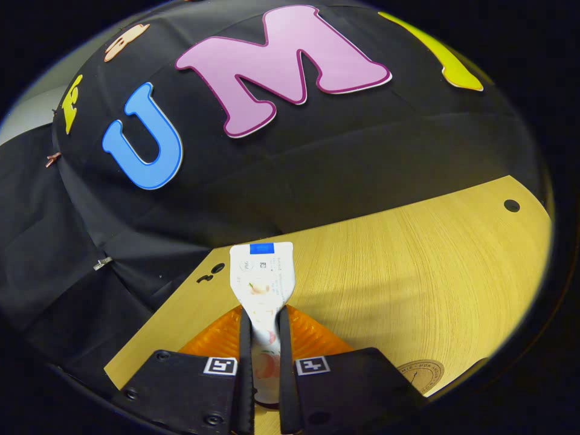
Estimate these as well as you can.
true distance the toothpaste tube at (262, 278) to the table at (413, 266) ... 27.8 centimetres
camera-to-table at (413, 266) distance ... 26.9 centimetres
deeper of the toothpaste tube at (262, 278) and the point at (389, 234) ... the point at (389, 234)
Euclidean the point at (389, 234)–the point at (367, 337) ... 24.5 centimetres
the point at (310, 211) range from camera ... 49.1 centimetres
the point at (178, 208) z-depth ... 51.7 centimetres
